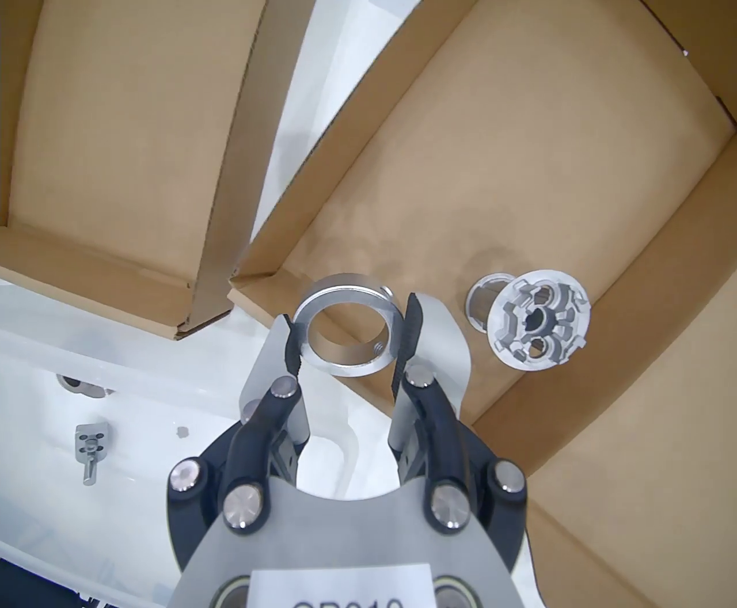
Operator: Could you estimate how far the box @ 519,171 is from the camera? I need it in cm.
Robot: 19
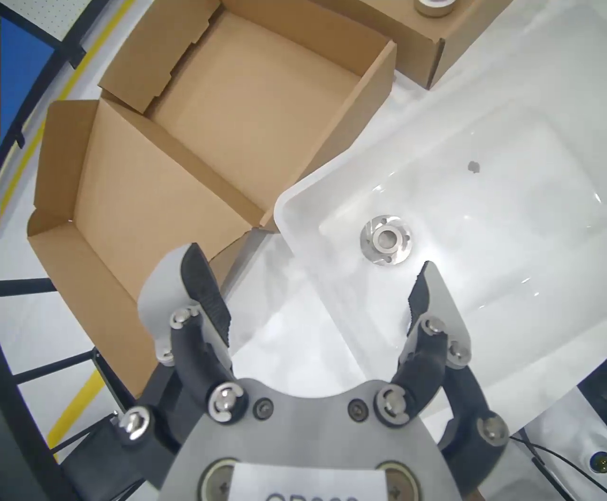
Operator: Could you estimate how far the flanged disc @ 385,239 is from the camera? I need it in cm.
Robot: 25
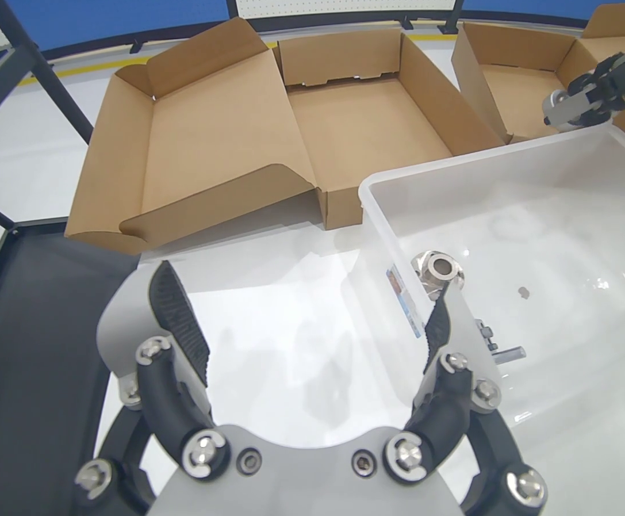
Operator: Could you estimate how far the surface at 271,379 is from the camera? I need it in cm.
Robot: 24
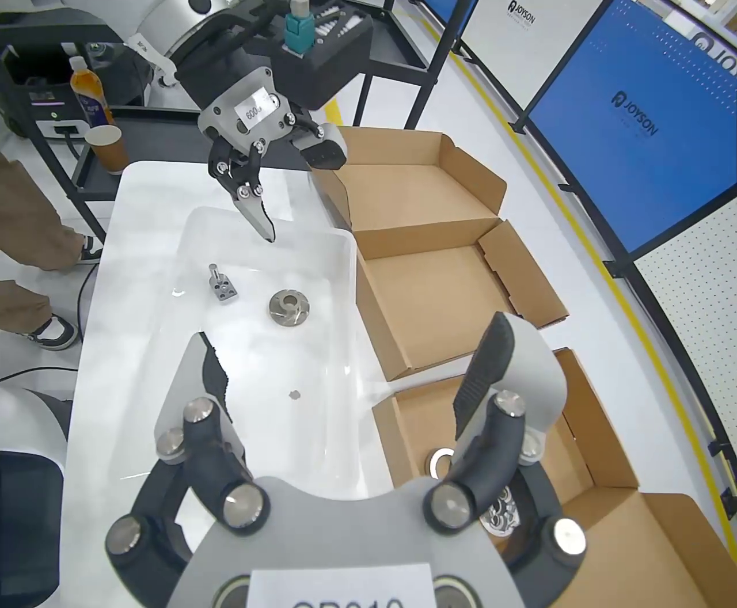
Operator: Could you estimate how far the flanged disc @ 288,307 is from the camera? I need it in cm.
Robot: 37
